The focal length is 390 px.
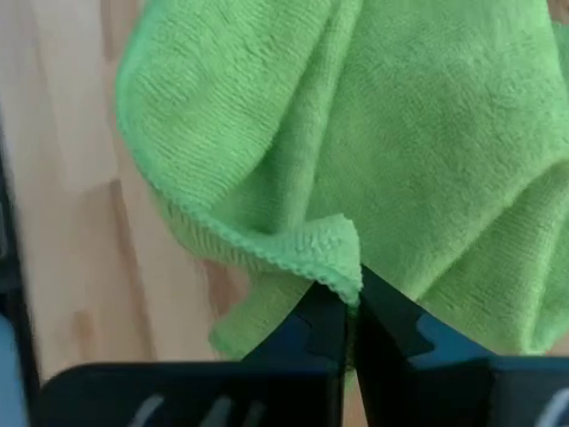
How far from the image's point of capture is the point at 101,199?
9.28 inches

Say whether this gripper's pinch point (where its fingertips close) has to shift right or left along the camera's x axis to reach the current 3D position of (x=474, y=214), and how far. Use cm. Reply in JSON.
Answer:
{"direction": "right", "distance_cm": 4.9}

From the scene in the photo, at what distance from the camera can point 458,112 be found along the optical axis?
134mm

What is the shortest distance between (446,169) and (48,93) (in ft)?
0.82

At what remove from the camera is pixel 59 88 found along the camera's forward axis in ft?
0.83

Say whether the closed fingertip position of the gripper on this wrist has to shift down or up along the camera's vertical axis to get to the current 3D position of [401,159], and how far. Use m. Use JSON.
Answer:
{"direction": "up", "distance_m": 0.040}

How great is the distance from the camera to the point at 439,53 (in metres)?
0.14

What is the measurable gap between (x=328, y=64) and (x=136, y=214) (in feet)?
0.45

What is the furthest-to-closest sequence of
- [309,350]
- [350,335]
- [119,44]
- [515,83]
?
[119,44]
[515,83]
[350,335]
[309,350]

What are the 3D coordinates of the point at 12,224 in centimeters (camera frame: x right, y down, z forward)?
(-17.9, 0.7, 26.4)

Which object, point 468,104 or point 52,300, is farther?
point 52,300

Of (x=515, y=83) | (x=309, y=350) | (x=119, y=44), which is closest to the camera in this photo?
(x=309, y=350)

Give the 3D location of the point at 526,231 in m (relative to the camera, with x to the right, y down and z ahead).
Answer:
(0.087, 0.007, 0.132)

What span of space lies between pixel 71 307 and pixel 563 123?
0.27m

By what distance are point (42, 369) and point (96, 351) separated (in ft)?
0.17

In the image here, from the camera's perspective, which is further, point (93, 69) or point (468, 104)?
point (93, 69)

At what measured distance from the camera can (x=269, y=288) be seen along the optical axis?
119 mm

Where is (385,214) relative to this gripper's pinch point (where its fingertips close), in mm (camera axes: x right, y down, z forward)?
(22, -19, 42)

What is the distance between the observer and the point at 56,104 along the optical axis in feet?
0.83

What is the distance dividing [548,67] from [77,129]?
249mm

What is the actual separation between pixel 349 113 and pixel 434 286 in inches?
3.05

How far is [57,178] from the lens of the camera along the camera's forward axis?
25.2 cm

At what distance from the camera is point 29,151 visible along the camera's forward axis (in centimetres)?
26.4

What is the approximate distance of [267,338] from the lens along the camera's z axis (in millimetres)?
65

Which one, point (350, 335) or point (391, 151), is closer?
point (350, 335)

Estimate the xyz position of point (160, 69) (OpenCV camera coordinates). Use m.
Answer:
(-0.039, -0.045, 0.124)

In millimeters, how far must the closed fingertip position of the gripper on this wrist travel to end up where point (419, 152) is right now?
64
